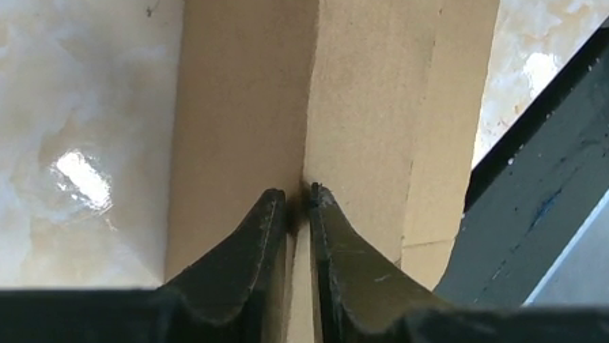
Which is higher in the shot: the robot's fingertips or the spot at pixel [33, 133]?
the spot at pixel [33, 133]
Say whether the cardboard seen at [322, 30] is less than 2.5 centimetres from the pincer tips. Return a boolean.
false
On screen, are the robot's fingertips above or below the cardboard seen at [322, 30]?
below
